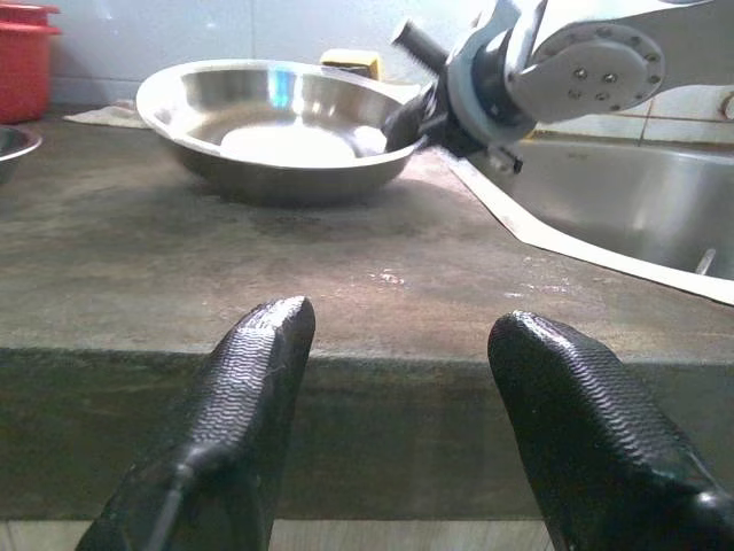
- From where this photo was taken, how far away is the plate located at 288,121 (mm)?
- 346mm
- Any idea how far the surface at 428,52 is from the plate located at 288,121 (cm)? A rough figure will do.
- 13cm
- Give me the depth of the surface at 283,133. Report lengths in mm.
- 341mm
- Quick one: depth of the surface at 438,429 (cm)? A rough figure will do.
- 15cm
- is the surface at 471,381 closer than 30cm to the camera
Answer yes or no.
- Yes
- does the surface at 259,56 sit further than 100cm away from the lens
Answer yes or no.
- No
